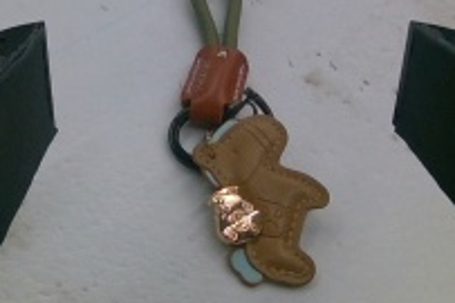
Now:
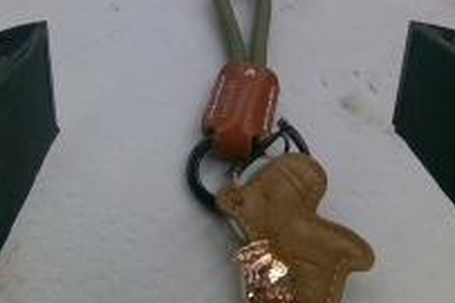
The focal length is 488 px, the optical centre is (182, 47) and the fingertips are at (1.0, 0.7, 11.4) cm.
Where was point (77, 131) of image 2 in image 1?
[72, 111]
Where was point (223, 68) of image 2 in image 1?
[198, 52]
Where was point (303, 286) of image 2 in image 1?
[268, 222]
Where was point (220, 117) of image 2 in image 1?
[196, 91]
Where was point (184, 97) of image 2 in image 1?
[166, 79]
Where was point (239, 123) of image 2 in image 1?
[213, 96]
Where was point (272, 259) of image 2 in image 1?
[240, 200]
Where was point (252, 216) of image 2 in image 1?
[223, 167]
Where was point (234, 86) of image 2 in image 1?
[208, 65]
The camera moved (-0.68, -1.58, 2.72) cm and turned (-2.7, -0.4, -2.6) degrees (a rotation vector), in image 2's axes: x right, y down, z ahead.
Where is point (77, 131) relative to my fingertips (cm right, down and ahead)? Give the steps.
Match in image 1: (72, 111)
Lens distortion: small
Corrected for the turn = (72, 111) rotated by (2.7, 0.4, 2.6) degrees = (74, 83)
Shift in y = 83 - 131 = -48 px
Pixels from centre = 83 - 47 = 36 px
Depth = (focal length * move down - pixels from centre * move ahead) / shift = (488 * (-1.58) - 36 * 2.72) / (-48) = (-771.04 - 97.92) / (-48) = -868.96 / (-48) = 18.1 cm
Right of the camera = (x - centre x) * depth / focal length = (77 - 182) * 18.1 / 488 = -3.9 cm
Down from the camera = (y - centre y) * depth / focal length = (131 - 47) * 18.1 / 488 = 3.1 cm
From the fingertips = (right, down, depth) - fingertips = (-3.9, 3.1, 18.1) - (1.0, 0.7, 11.4) = (-4.9, 2.4, 6.7) cm
Between the fingers? no
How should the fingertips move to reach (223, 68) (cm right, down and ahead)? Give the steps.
Match in image 1: (198, 52)
Lens distortion: small
Corrected for the turn = (198, 52) rotated by (2.7, 0.4, 2.6) degrees = (202, 30)
Shift in y = 30 - 68 = -38 px
Pixels from centre = 30 - 47 = -17 px
Depth = (focal length * move down - pixels from centre * move ahead) / shift = (488 * (-1.58) - (-17) * 2.72) / (-38) = (-771.04 - (-46.24)) / (-38) = -724.8 / (-38) = 19.1 cm
Right of the camera = (x - centre x) * depth / focal length = (223 - 182) * 19.1 / 488 = 1.6 cm
Down from the camera = (y - centre y) * depth / focal length = (68 - 47) * 19.1 / 488 = 0.8 cm
From the fingertips = (right, down, depth) - fingertips = (1.6, 0.8, 19.1) - (1.0, 0.7, 11.4) = (0.6, 0.1, 7.7) cm
Between the fingers? no
